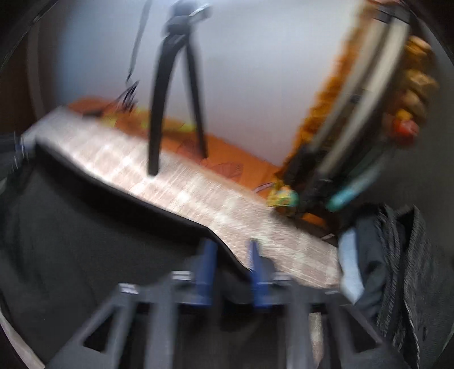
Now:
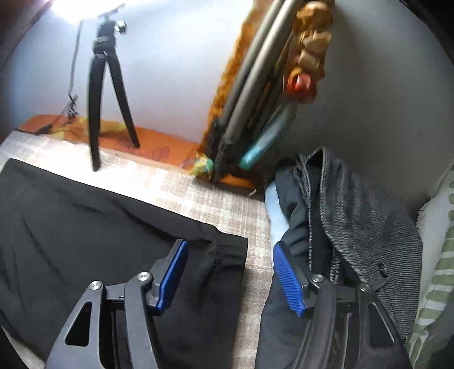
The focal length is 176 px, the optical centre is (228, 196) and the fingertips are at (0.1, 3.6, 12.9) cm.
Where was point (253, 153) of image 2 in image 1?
[345, 196]
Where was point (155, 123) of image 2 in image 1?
[226, 130]
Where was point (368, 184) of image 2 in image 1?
[434, 245]
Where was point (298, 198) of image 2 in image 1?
[380, 256]
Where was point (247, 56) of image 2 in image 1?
[348, 79]
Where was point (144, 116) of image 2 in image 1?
[215, 120]
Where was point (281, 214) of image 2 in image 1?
[356, 267]
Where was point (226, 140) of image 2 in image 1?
[323, 178]
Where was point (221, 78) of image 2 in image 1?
[315, 97]
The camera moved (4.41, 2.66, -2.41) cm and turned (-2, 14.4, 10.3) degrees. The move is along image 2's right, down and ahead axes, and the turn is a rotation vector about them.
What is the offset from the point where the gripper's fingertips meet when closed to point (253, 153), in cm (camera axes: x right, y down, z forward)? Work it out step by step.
In image 1: (345, 196)
Lens distortion: too large to triangulate
Estimated depth ~ 19.1 cm
Right of the camera ~ 2.8 cm
Down from the camera ~ -4.8 cm
Offset = (right, down, depth) - fingertips = (2.8, -4.8, 19.1) - (0.1, 3.6, 12.9) = (2.7, -8.4, 6.2) cm
Would the fingertips close on that exact spot? no
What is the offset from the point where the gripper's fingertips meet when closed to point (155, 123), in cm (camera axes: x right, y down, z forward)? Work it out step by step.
In image 1: (226, 130)
Lens distortion: too large to triangulate
Estimated depth ~ 25.5 cm
Right of the camera ~ -12.2 cm
Down from the camera ~ -12.3 cm
Offset = (right, down, depth) - fingertips = (-12.2, -12.3, 25.5) - (0.1, 3.6, 12.9) = (-12.3, -15.9, 12.6) cm
Would the fingertips close on that exact spot? no
